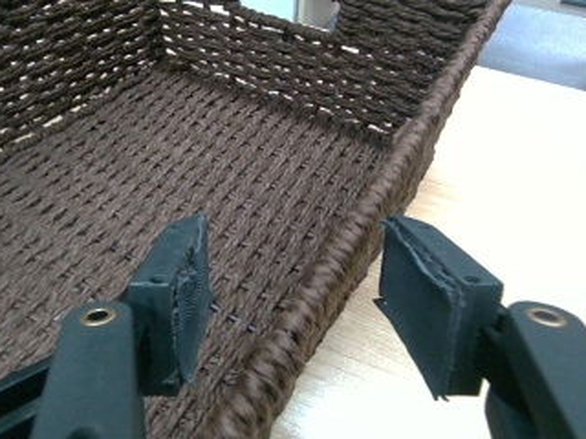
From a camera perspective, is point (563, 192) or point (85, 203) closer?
point (85, 203)

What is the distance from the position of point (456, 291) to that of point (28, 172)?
0.282 meters

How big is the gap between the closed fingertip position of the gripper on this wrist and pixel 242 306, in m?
0.107

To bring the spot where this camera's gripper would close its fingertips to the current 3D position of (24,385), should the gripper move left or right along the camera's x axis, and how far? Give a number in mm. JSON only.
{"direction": "left", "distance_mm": 42}

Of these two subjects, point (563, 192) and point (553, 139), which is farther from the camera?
point (553, 139)

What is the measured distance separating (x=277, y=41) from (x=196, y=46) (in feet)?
0.256

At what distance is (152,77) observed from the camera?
1.107ft

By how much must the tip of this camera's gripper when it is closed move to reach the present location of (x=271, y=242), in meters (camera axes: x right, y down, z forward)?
(-0.013, 0.007, 0.124)

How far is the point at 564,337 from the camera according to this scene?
2.52 inches

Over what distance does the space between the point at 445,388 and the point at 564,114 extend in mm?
367

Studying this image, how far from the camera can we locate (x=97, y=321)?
0.212 feet

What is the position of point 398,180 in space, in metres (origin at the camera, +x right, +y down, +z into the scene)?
(0.032, -0.012, 0.124)

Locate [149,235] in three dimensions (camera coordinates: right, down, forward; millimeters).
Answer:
(-86, 9, 233)

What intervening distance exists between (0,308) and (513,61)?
187.7 cm

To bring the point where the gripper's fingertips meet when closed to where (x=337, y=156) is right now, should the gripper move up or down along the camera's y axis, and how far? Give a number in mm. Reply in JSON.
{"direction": "up", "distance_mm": 52}

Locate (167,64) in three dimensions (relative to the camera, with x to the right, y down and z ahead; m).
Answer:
(-0.114, -0.140, 0.351)

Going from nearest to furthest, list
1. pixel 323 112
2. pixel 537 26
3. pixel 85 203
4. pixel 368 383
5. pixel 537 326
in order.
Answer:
pixel 537 326, pixel 368 383, pixel 85 203, pixel 323 112, pixel 537 26

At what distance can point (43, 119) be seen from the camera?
279mm

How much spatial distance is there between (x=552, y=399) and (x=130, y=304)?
0.212 feet

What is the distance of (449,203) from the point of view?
0.915ft

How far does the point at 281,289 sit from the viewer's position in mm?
216

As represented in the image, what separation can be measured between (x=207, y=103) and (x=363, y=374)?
0.234 meters

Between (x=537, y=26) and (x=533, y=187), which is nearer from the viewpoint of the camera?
(x=533, y=187)

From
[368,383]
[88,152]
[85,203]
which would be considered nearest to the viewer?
[368,383]

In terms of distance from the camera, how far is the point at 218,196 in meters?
0.257

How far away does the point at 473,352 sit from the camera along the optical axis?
0.075 meters

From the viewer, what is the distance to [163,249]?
0.084 meters
